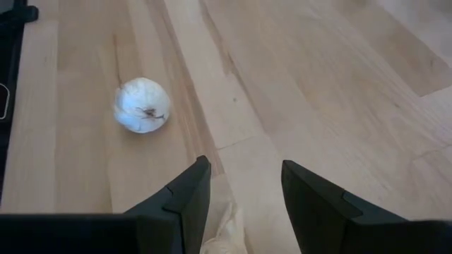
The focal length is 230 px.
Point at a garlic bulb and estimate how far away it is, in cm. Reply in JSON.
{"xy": [142, 104], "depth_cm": 18.0}
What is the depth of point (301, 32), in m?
0.253
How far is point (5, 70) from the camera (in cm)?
26.2
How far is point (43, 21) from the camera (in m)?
0.304
